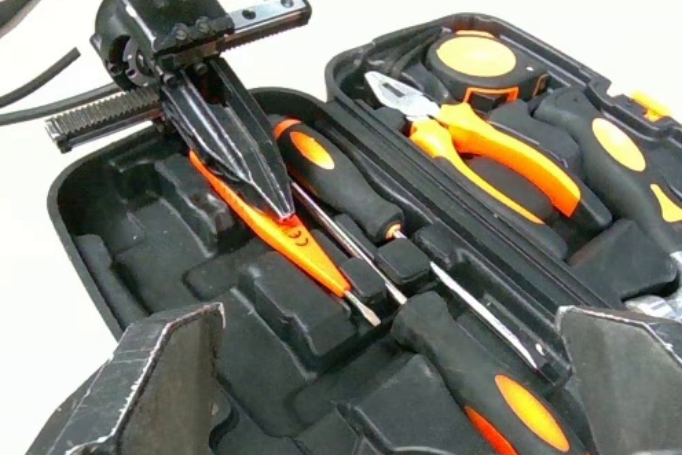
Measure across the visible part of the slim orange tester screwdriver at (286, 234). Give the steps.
Actual span: about 1.6 cm
Edge pixels: (276, 249), (299, 219)
Apparent span = sqrt((299 - 276)^2 + (249 - 219)^2) = 38 px
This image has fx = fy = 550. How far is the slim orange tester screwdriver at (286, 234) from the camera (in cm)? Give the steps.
Depth = focal length * actual span / apparent span = 550 * 1.6 / 38 = 23.2 cm
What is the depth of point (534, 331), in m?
0.216
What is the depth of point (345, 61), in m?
0.296
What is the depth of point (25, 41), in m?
0.327
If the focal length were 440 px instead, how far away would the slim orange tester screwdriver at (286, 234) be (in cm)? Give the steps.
Depth = focal length * actual span / apparent span = 440 * 1.6 / 38 = 18.5 cm
